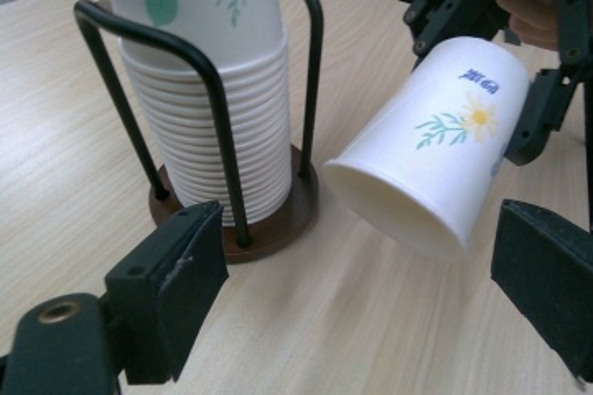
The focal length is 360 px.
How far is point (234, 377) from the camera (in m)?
0.170
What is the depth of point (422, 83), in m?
0.146
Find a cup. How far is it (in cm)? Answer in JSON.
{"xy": [410, 175], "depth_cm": 12.4}
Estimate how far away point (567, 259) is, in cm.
6.8
